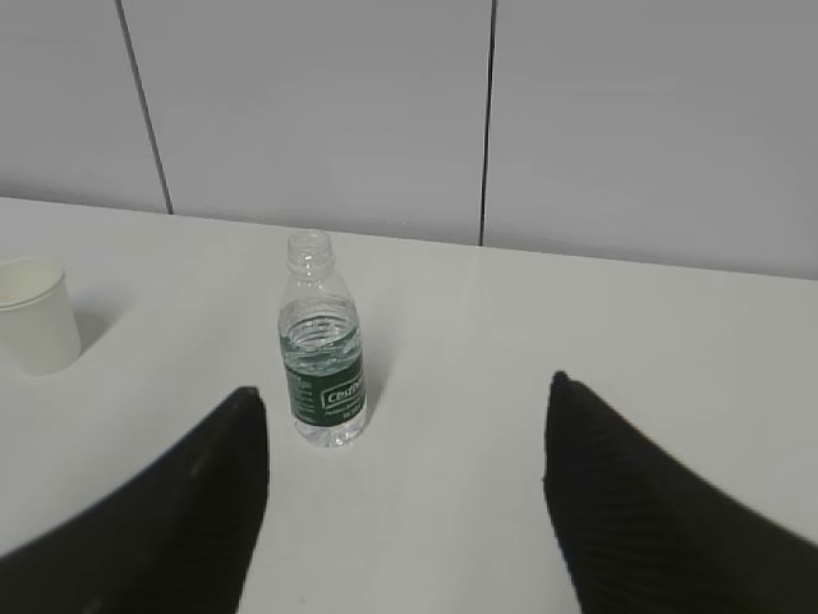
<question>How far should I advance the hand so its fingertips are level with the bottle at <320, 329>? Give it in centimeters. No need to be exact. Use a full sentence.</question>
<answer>The approach-axis offset between the TCP and the bottle at <320, 329> is 29 cm.</answer>
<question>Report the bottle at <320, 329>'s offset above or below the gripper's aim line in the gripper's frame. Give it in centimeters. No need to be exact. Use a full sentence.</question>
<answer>In the tool frame, the vertical correction needed to align with the bottle at <320, 329> is 14 cm down.</answer>
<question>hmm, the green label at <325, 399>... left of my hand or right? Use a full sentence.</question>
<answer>For alignment with the green label at <325, 399>, the direction of travel is left.</answer>
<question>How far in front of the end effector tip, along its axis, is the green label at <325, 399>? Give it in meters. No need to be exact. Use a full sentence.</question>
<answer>Along the tool axis, the green label at <325, 399> sits beyond the tool tip by 0.29 m.</answer>
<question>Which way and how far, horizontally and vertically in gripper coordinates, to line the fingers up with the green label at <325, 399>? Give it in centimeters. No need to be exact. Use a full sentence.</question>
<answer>To line the gripper up with the green label at <325, 399> in its own frame, it should move 6 cm left and 20 cm down.</answer>
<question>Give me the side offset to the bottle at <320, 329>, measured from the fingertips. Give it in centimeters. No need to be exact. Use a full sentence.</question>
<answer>Measured sideways from the fingers, the position of the bottle at <320, 329> is 6 cm left.</answer>
